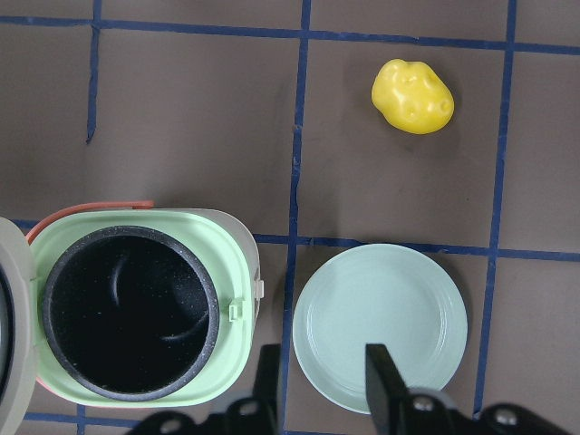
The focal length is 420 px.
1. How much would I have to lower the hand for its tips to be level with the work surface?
33.6 cm
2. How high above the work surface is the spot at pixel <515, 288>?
0.0 cm
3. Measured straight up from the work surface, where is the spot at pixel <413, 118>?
3.9 cm
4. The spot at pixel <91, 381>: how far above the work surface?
17.1 cm
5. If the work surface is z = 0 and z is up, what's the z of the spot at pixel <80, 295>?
13.5 cm
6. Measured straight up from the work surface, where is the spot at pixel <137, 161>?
0.0 cm
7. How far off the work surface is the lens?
49.3 cm
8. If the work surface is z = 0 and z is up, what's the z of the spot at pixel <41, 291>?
16.4 cm
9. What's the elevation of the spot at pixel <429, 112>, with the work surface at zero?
4.3 cm
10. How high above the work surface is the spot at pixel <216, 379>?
16.3 cm
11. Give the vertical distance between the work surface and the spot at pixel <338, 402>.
1.8 cm
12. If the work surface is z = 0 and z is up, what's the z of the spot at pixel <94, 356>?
14.5 cm
